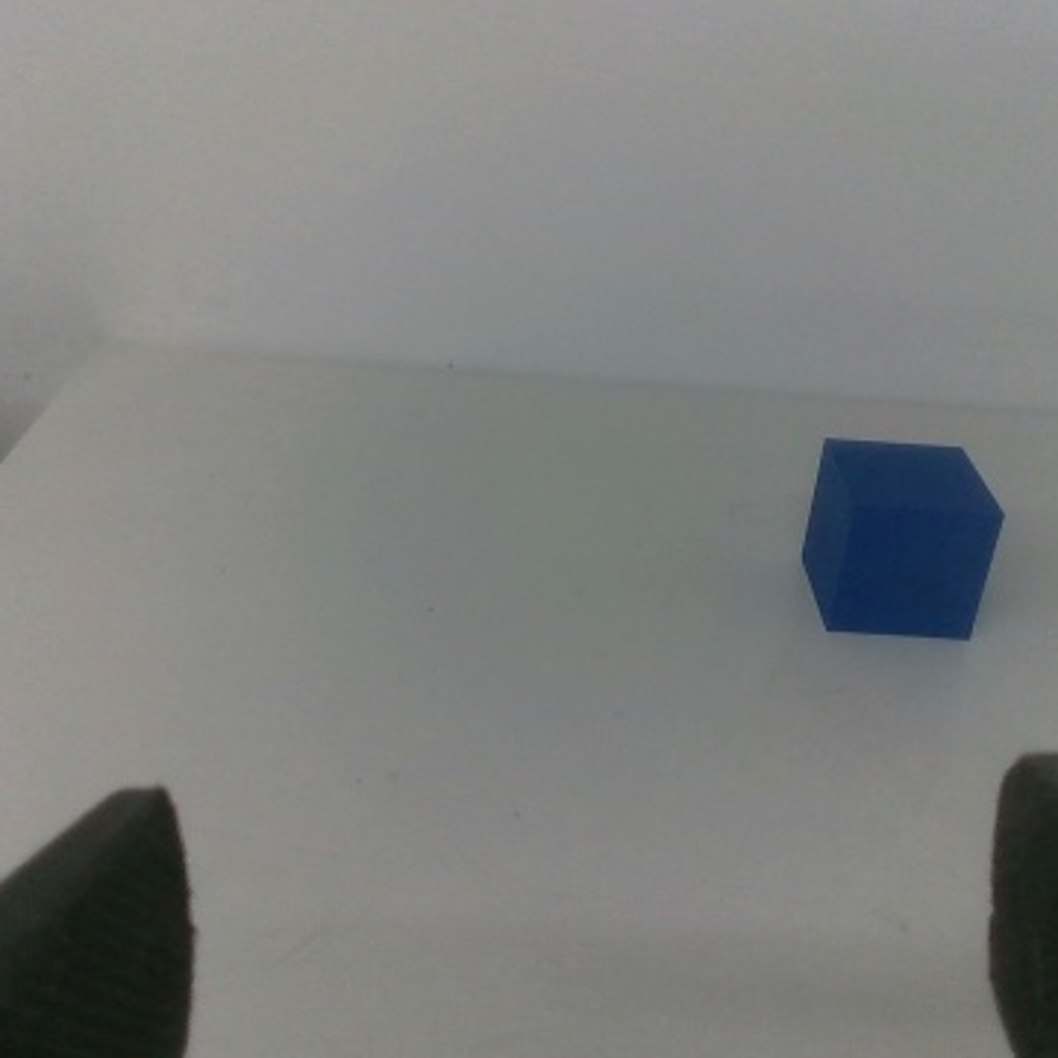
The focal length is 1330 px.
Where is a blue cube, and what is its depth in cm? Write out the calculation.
Position in the image: (906, 512)
Edge pixels: (807, 532), (995, 546)
Size in pixels = sqrt((995 - 807)**2 + (546 - 532)**2) = 189 px
Actual size ~ 6.6 cm
Depth = focal length * actual size / size in pixels = 1330 * 6.6 / 189 = 46.4 cm
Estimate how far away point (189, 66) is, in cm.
58.7
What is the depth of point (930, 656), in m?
0.456
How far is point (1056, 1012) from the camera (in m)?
0.106
